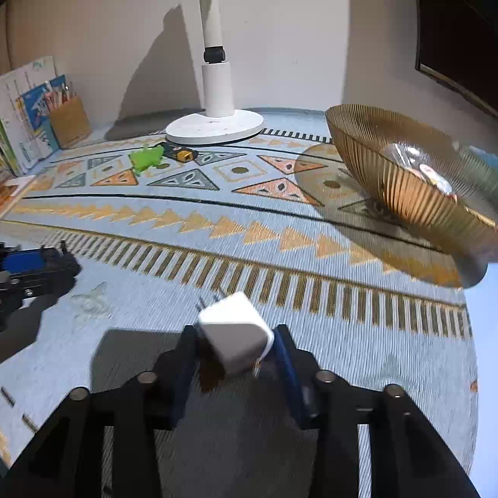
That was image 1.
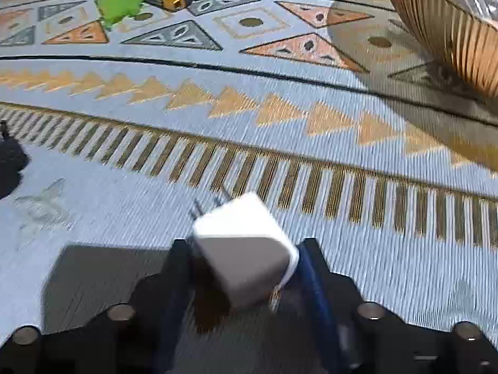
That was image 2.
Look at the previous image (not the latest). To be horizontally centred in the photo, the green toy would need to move right.
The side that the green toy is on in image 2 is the left.
